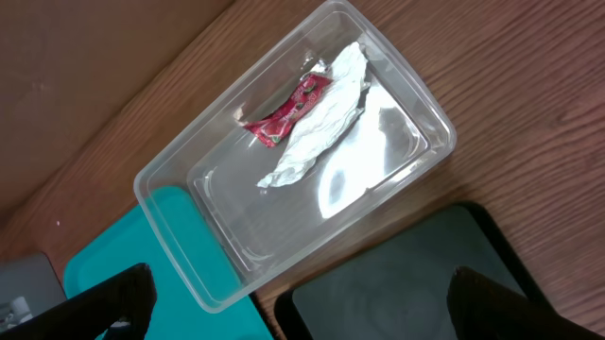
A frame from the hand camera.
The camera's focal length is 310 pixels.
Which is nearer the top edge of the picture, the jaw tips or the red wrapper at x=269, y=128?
The red wrapper at x=269, y=128.
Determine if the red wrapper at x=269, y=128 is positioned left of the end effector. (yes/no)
Yes.
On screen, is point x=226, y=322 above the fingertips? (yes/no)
No.
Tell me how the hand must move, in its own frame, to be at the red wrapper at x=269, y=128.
Left 40 mm, down 44 mm, forward 302 mm.
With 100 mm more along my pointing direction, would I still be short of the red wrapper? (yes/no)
Yes.
